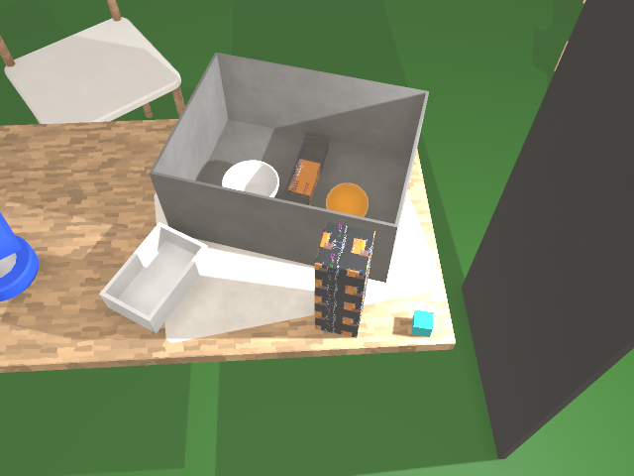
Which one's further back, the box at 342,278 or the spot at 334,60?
The spot at 334,60
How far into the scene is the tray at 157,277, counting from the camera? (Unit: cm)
101.4cm
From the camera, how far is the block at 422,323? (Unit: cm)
93.7cm
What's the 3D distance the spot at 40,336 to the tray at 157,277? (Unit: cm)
20.7cm
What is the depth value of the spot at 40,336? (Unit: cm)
95.7cm
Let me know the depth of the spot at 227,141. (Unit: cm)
118.8cm
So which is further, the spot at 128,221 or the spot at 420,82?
The spot at 420,82
